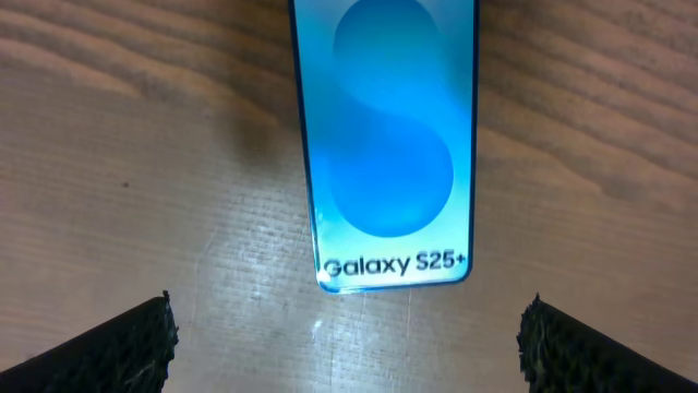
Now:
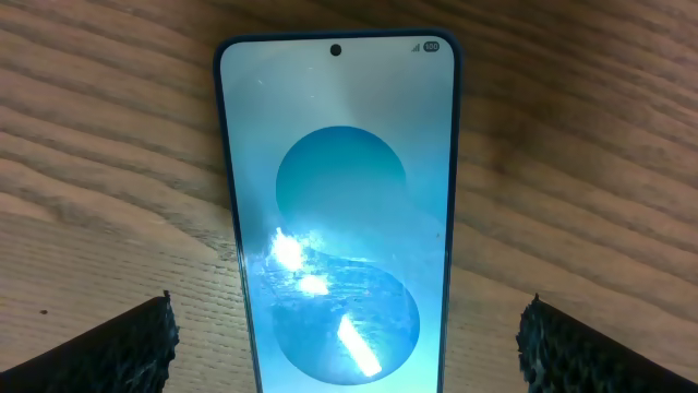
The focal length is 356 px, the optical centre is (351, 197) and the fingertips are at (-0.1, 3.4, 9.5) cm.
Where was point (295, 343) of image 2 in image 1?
[348, 196]
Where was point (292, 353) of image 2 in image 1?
[346, 207]
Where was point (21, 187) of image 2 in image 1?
[111, 64]
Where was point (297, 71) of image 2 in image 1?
out of view
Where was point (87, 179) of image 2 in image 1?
[169, 55]
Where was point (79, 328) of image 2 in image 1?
[155, 199]
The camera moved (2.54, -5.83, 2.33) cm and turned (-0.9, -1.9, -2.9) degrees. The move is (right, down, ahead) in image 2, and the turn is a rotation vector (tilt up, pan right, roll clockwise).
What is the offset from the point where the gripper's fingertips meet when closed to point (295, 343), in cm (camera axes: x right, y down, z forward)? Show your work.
Same point in image 1: (348, 196)
Lens distortion: small
With the camera's turn undone = (348, 196) rotated by (0.9, 1.9, 2.9) degrees = (360, 191)
Parallax in y = 191 - 343 = -152 px
Pixels from centre = 191 - 197 = -6 px
Depth = (focal length * move down - pixels from centre * move ahead) / parallax = (356 * (-5.83) - (-6) * 2.33) / (-152) = (-2075.48 - (-13.98)) / (-152) = -2061.5 / (-152) = 13.6 cm
Right of the camera = (x - centre x) * depth / focal length = (295 - 351) * 13.6 / 356 = -2.1 cm
Down from the camera = (y - centre y) * depth / focal length = (343 - 197) * 13.6 / 356 = 5.6 cm
From the fingertips = (right, down, depth) - fingertips = (-2.1, 5.6, 13.6) - (-0.1, 3.4, 9.5) = (-2.0, 2.2, 4.1) cm
Between the fingers? no
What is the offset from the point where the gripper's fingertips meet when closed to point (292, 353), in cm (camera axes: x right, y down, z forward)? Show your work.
Same point in image 1: (346, 207)
Lens distortion: small
With the camera's turn undone = (346, 207) rotated by (0.9, 1.9, 2.9) degrees = (357, 201)
Parallax in y = 201 - 353 = -152 px
Pixels from centre = 201 - 197 = 4 px
Depth = (focal length * move down - pixels from centre * move ahead) / parallax = (356 * (-5.83) - 4 * 2.33) / (-152) = (-2075.48 - 9.32) / (-152) = -2084.8 / (-152) = 13.7 cm
Right of the camera = (x - centre x) * depth / focal length = (292 - 351) * 13.7 / 356 = -2.3 cm
Down from the camera = (y - centre y) * depth / focal length = (353 - 197) * 13.7 / 356 = 6.0 cm
From the fingertips = (right, down, depth) - fingertips = (-2.3, 6.0, 13.7) - (-0.1, 3.4, 9.5) = (-2.2, 2.6, 4.2) cm
Between the fingers? no
